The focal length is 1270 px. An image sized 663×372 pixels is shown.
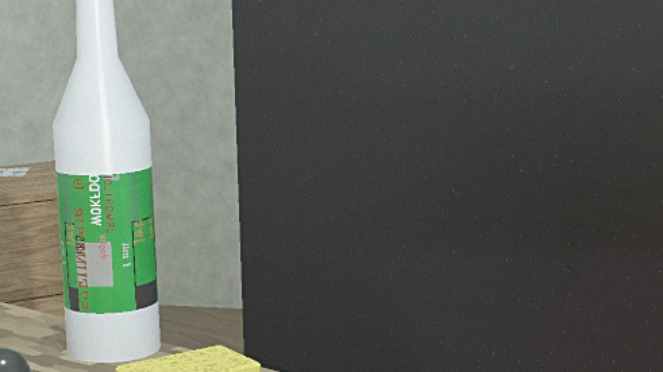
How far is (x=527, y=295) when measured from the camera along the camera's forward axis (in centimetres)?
122.0

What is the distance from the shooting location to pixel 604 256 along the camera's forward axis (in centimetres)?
116.2

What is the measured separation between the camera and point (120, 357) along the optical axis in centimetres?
99.3

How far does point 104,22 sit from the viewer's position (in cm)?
97.3

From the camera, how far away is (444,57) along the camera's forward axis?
124.1 centimetres

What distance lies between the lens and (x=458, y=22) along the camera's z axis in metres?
1.226

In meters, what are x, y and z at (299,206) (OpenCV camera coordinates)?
(-0.035, 0.023, 1.389)

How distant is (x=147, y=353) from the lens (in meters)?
1.007

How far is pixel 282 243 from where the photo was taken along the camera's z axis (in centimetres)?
141.2

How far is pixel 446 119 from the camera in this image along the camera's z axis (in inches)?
49.21

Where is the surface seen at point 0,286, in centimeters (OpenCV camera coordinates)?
(-51.5, 15.6, 195.6)
